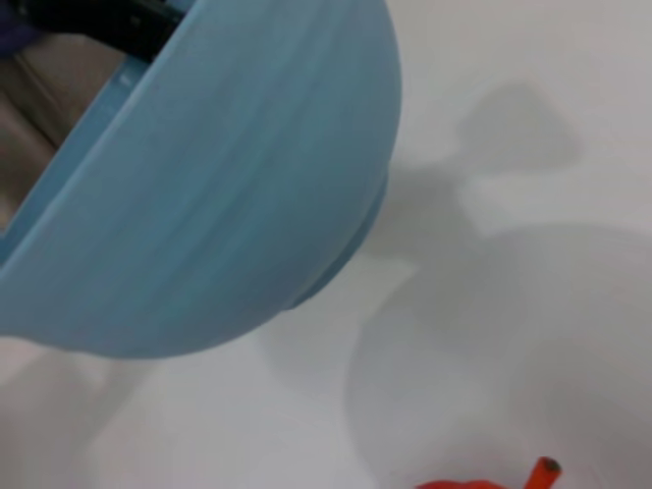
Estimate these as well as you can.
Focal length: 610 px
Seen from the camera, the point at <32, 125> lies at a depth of 817mm.
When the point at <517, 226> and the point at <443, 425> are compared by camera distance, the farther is the point at <517, 226>.
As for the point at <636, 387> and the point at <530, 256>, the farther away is the point at <530, 256>.
